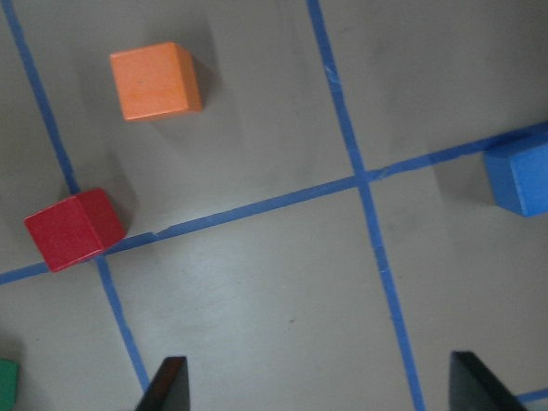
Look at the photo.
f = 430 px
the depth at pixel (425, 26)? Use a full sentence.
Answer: Pixel (425, 26) appears at a camera distance of 34.3 cm.
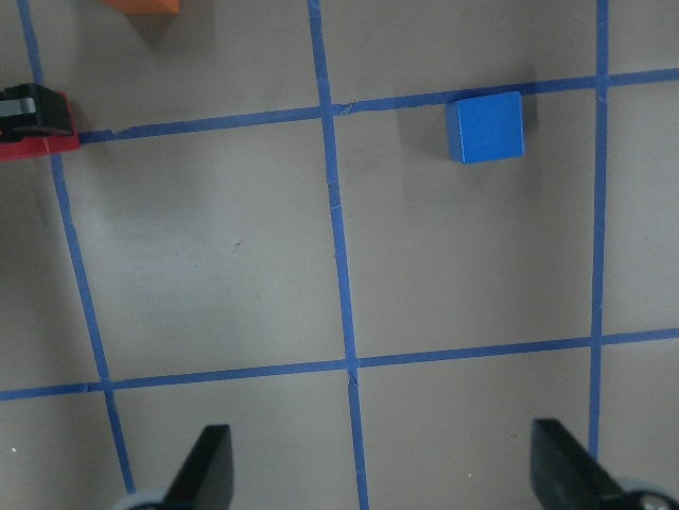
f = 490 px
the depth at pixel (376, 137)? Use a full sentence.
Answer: Pixel (376, 137) appears at a camera distance of 43.5 cm.
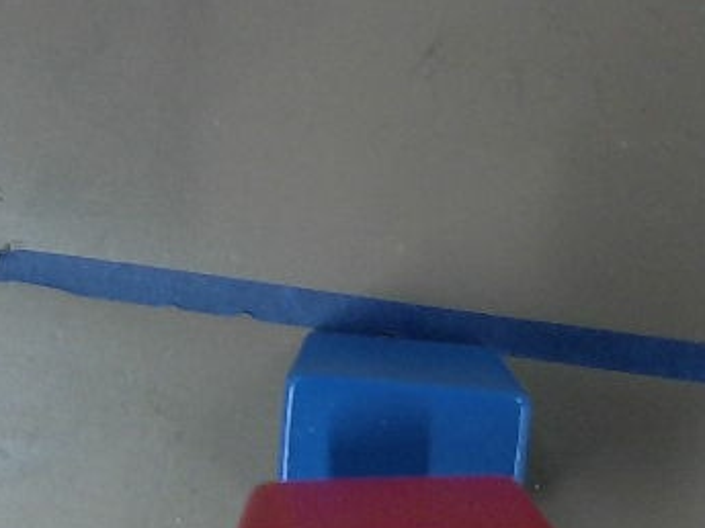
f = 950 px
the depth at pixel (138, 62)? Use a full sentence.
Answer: Pixel (138, 62) appears at a camera distance of 23.4 cm.
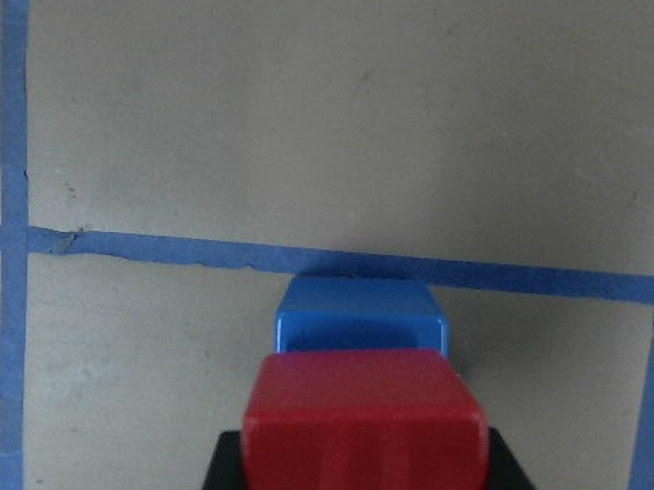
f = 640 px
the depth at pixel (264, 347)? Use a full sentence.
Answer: Pixel (264, 347) appears at a camera distance of 23.4 cm.
